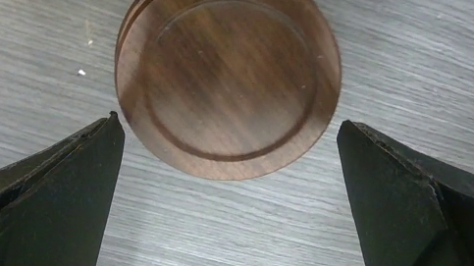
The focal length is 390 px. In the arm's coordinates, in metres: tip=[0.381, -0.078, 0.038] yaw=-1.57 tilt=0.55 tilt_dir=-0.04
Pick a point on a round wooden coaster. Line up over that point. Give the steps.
Round wooden coaster: at (228, 73)
Spot straight below the gripper: (232, 120)
Gap right in the picture ≈ -0.001 m
Gap up in the picture ≈ 0.020 m
Picture right, in the arm's axes = (cos(yaw), sin(yaw)) = (cos(-1.57), sin(-1.57)) = (0.001, -1.000)
Picture up, in the arm's axes = (-sin(yaw), cos(yaw)) = (1.000, 0.001)
Move = gap right × picture right + gap up × picture up = -0.001 × (0.001, -1.000) + 0.020 × (1.000, 0.001) = (0.020, 0.001) m
Target = tip + move = (0.381, -0.078) + (0.020, 0.001) = (0.401, -0.077) m
Length of the move = √(0.020² + 0.001²) = 0.02002 m
Lined up before the move (within 0.02 m)? 0.02002 ≥ 0.02, so no
